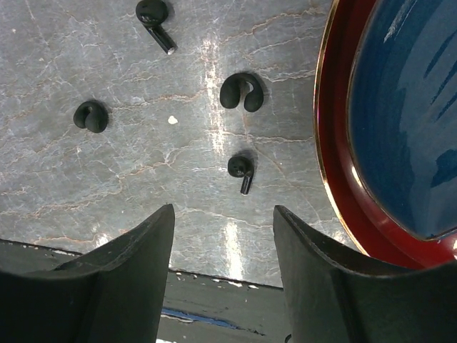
Q1. If the camera were pointing due south, would the C-shaped earbud at (230, 91) be west or east of the small black stemmed earbud at (151, 11)?
A1. West

Q2. After turning this image 90 degrees to the left, is the small black stemmed earbud at (151, 11) in the top or bottom half?
A2. Bottom

Q3. Which of the small black stemmed earbud at (151, 11) or the C-shaped earbud at (230, 91) has the larger y coordinate if y increases downward in the image?
A3. The C-shaped earbud

